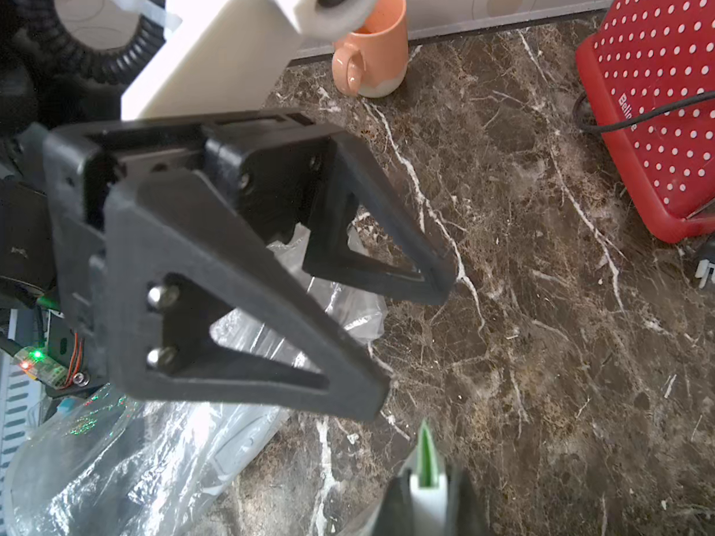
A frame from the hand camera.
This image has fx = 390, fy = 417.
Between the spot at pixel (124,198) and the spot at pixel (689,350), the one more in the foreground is the spot at pixel (124,198).
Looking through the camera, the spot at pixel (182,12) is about 125 mm away.
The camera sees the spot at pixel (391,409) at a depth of 378 mm.
